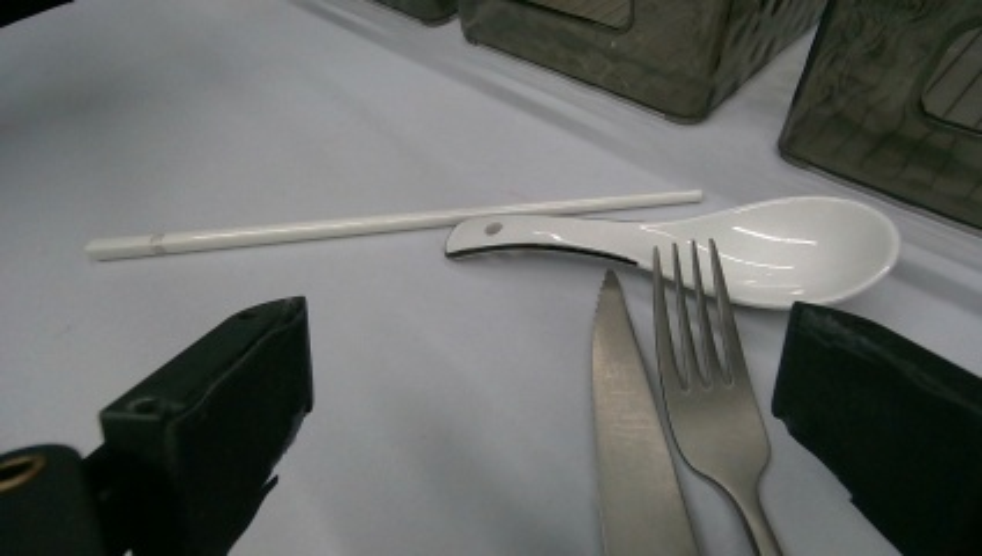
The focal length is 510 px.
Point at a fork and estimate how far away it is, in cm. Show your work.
Location: (707, 390)
Endpoints: (669, 414), (752, 392)
Apparent size = √((752 - 669)² + (414 - 392)²) = 86 px
True size ≈ 2.3 cm
Depth = focal length · true size / apparent size = 510 · 2.3 / 86 = 13.6 cm
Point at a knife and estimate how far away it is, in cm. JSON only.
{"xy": [642, 506], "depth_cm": 12.1}
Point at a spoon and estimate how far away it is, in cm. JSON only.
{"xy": [809, 249], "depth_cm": 15.0}
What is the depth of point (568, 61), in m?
0.23
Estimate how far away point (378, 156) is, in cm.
22.7
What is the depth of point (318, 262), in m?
0.19
